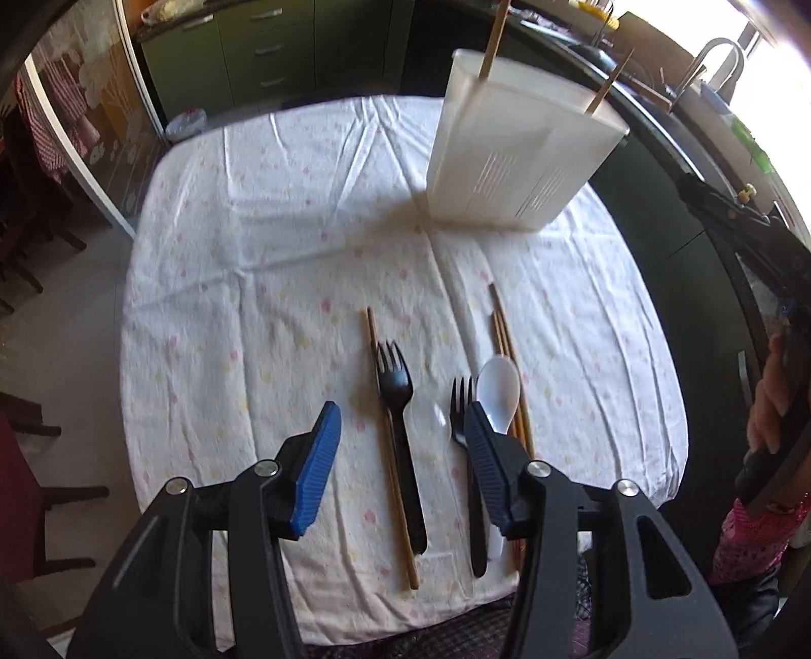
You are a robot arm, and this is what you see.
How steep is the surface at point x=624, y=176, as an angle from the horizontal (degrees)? 90°
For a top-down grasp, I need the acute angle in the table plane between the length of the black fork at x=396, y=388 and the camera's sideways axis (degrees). 79°
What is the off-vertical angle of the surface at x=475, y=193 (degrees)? 1°
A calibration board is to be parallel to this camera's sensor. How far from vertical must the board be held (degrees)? 69°
